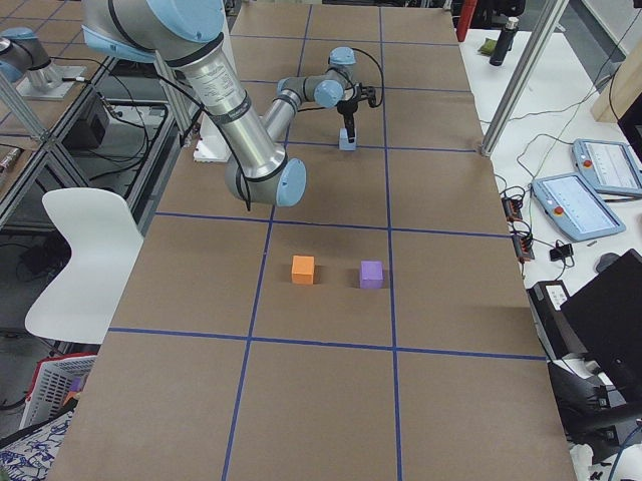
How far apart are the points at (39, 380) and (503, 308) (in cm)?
182.4
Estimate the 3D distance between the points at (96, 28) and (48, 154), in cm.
118.1
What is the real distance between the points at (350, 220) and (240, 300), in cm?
44.6
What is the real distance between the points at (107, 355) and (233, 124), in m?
0.714
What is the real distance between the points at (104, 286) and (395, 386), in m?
1.270
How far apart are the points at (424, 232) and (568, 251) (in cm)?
50.2
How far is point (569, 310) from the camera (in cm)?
100.2
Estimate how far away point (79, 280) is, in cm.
156.6
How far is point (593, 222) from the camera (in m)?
1.340
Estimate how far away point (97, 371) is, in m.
0.968
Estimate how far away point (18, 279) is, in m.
1.928
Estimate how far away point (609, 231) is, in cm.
132.2
